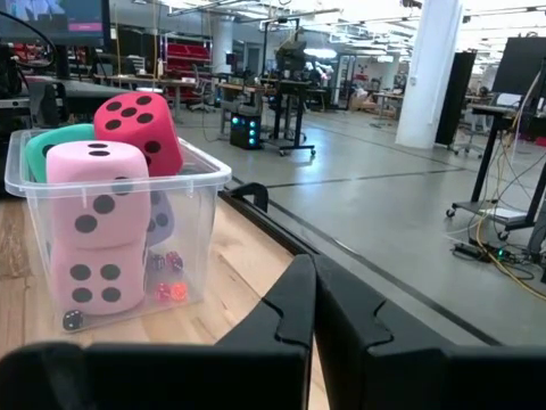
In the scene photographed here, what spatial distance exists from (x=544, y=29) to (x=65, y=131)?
6.352 meters

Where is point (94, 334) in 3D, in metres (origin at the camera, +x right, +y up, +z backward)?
(-0.168, -0.122, -0.346)

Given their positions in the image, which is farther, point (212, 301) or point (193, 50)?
point (193, 50)

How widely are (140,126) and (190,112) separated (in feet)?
20.292

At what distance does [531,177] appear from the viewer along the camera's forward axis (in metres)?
4.077

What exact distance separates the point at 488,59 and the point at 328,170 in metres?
3.353

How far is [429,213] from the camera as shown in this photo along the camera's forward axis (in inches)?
133.44

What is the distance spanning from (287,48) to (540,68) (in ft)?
9.470

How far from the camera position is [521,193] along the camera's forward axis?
150.06 inches

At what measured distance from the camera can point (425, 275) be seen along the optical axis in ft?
7.531

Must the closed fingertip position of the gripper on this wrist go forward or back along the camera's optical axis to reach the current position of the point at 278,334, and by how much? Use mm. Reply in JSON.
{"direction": "back", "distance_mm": 48}

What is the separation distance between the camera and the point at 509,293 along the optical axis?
2.182 meters

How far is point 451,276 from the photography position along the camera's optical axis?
2311 mm

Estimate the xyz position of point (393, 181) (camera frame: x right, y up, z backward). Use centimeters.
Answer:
(139.7, 27.1, -427.8)

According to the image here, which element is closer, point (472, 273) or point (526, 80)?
point (472, 273)

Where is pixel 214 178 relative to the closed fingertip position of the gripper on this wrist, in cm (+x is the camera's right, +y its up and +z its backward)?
(-6.6, 4.4, -23.4)

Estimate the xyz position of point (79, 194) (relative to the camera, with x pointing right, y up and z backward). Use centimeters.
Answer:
(-14.9, 0.8, -28.4)

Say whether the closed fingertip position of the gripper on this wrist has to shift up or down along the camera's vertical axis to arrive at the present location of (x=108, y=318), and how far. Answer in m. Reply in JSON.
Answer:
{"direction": "down", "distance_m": 0.093}

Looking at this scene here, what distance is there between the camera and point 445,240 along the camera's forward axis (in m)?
2.830

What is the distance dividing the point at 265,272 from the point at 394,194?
11.859ft

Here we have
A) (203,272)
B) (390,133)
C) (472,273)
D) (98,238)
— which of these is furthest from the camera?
(390,133)

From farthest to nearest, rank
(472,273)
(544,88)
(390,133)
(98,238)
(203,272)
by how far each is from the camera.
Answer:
1. (390,133)
2. (544,88)
3. (472,273)
4. (203,272)
5. (98,238)

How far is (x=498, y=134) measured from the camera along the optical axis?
130.50 inches

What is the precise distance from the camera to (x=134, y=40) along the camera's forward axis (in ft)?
17.043

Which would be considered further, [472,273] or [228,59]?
[228,59]

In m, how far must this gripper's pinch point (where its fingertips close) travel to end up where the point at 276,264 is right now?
0.398

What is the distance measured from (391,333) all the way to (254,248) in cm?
48.2
